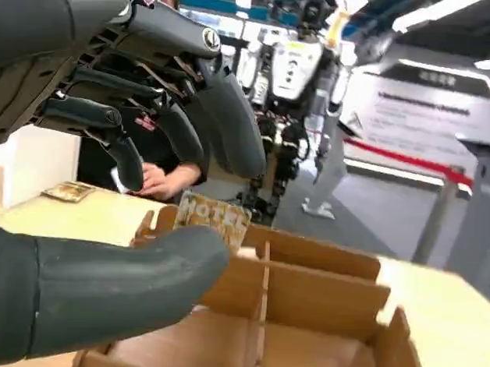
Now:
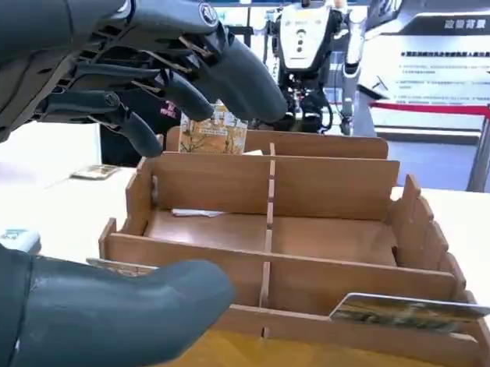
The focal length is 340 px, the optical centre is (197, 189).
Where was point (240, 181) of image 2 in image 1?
[230, 286]
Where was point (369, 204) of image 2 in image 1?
[354, 325]
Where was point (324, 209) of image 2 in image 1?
[308, 320]
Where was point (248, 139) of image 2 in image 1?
[245, 237]
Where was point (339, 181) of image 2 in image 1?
[328, 297]
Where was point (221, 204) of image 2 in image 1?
[206, 301]
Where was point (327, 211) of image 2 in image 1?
[311, 322]
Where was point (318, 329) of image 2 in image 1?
out of view
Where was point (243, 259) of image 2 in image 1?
out of view
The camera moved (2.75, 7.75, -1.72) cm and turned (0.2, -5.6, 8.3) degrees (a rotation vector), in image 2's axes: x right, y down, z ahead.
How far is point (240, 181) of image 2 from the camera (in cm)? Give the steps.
Same point in image 1: (230, 286)
Lens distortion: small
With the camera's turn undone = (230, 286) rotated by (-0.2, 5.6, -8.3) degrees = (278, 281)
Parallax in y = 281 − 181 = 100 px
Pixels from centre = 281 − 189 = 92 px
Depth = (focal length × move down − pixels from centre × move ahead) ÷ parallax = (340 × 7.75 − 92 × (-1.72)) ÷ 100 = (2635 − (-158.24)) ÷ 100 = 2793.24 ÷ 100 = 27.9 cm
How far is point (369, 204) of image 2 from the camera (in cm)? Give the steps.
Same point in image 1: (354, 325)
Lens distortion: small
With the camera's turn undone = (354, 325) rotated by (-0.2, 5.6, -8.3) degrees = (416, 306)
Parallax in y = 306 − 204 = 102 px
Pixels from centre = 306 − 189 = 117 px
Depth = (focal length × move down − pixels from centre × move ahead) ÷ parallax = (340 × 7.75 − 117 × (-1.72)) ÷ 102 = (2635 − (-201.24)) ÷ 102 = 2836.24 ÷ 102 = 27.8 cm
